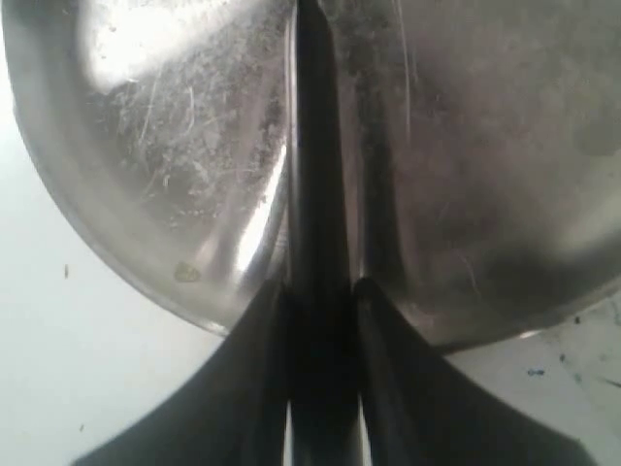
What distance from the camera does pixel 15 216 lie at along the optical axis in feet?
0.718

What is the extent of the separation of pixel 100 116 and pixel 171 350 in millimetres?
94

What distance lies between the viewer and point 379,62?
0.146 metres

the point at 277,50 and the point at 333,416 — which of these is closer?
the point at 333,416

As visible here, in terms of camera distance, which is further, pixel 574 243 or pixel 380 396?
pixel 574 243

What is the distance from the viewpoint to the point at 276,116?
0.518ft

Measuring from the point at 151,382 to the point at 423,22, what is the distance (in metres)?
0.162

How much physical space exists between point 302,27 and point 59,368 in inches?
6.71

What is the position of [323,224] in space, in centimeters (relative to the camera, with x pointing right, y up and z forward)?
(0.3, -0.4, 11.6)

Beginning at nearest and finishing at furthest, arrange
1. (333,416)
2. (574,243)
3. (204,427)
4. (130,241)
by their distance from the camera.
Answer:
(204,427), (333,416), (574,243), (130,241)

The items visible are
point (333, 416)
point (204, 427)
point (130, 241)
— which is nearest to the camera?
point (204, 427)

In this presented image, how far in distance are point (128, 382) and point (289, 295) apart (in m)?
0.115

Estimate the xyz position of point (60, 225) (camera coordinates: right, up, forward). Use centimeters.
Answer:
(-10.8, -0.7, 21.0)

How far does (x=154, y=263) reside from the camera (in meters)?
0.167

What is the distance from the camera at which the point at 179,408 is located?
0.226 feet

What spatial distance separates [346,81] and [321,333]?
8.0 cm

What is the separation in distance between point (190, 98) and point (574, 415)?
0.156m

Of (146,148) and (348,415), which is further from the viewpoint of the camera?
(146,148)

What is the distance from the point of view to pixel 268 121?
0.522ft

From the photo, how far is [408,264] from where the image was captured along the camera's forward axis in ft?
0.457

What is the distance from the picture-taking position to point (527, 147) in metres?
0.135

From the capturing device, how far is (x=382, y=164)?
0.475 feet

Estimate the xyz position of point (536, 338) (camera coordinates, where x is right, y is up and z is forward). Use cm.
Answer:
(6.6, -3.8, 14.1)
